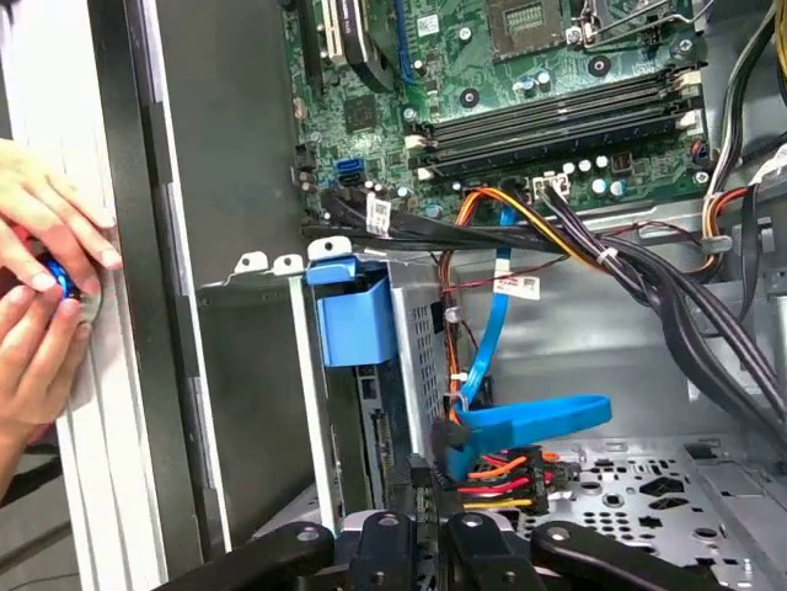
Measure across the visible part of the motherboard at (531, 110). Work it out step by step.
Real span: about 24.2 cm
Opposite edges: (294, 110), (702, 110)
Apparent span = 702 - 294 = 408 px
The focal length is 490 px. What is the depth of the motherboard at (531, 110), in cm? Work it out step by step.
Depth = focal length * real span / apparent span = 490 * 24.2 / 408 = 29.1 cm
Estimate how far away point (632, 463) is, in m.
0.282
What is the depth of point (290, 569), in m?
0.097
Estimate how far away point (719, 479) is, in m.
0.240
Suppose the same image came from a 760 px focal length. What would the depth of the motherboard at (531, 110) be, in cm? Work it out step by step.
Depth = focal length * real span / apparent span = 760 * 24.2 / 408 = 45.1 cm
